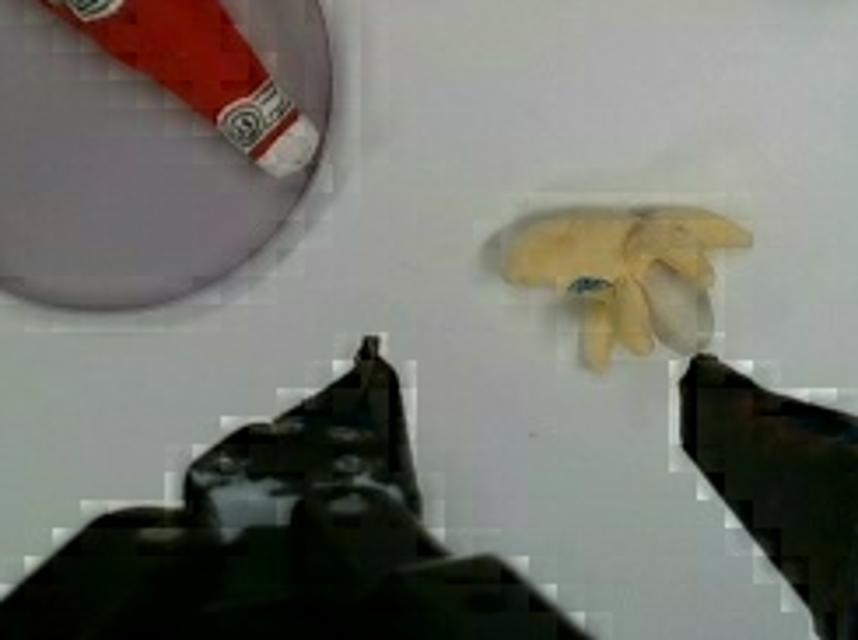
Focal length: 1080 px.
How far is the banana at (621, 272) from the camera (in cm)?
59.8
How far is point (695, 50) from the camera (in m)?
0.609
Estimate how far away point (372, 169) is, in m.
0.596
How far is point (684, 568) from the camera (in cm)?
59.3
